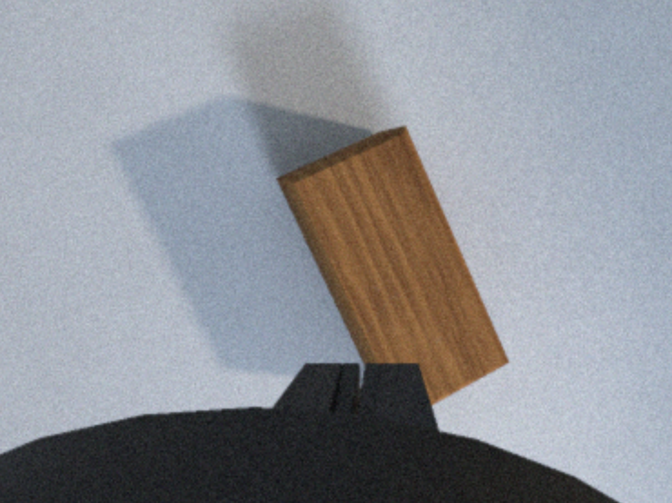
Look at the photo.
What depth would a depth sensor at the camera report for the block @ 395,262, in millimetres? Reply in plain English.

The distance from the camera to the block @ 395,262 comes out to 167 mm.

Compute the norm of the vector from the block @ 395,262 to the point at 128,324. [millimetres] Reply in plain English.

The estimated distance from the point at 128,324 to the block @ 395,262 is 71 mm.

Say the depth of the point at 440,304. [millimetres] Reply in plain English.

The point at 440,304 sits 170 mm from the camera.

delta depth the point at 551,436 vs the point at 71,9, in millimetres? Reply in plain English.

Along the optical axis, the point at 551,436 is offset behind the point at 71,9 by 30 mm.

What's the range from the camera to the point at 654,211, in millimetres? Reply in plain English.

The image puts the point at 654,211 at a depth of 211 mm.

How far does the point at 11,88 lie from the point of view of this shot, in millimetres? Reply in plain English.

The distance from the camera to the point at 11,88 is 184 mm.

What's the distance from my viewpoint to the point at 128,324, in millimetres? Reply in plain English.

From where the picture was taken, the point at 128,324 is about 193 mm away.

